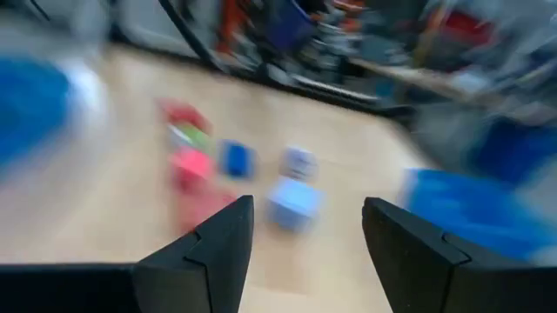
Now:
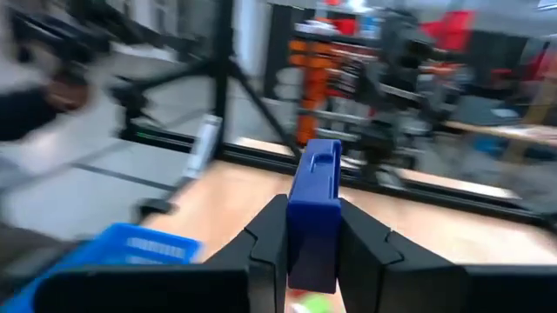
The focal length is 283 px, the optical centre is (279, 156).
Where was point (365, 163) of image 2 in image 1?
[261, 62]
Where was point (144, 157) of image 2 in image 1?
hidden
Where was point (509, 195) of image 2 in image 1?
[373, 97]
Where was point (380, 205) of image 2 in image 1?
[270, 94]
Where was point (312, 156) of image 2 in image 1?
moved
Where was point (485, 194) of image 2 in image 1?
[356, 95]
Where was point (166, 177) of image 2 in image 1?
hidden
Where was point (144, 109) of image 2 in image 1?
out of view
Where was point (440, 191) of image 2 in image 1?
[322, 90]
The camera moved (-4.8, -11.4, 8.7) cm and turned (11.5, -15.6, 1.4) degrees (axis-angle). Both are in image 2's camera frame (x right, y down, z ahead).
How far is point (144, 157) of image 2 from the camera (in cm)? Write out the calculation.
Match in image 1: hidden, so can't triangulate
Depth ≈ 237.1 cm
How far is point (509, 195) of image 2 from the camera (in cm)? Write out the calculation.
Match in image 1: (373, 97)
Lens distortion: small
Corrected for the turn = (373, 97) rotated by (-11.5, 15.6, -1.4) degrees = (465, 147)
Parallax in y = 147 - 195 = -48 px
Pixels from centre = 147 - 156 = -9 px
Depth = (focal length · move down - pixels from centre · move ahead) / parallax = (283 · (-11.4) - (-9) · 8.7) / (-48) = (-3226.2 - (-78.3)) / (-48) = -3147.9 / (-48) = 65.6 cm
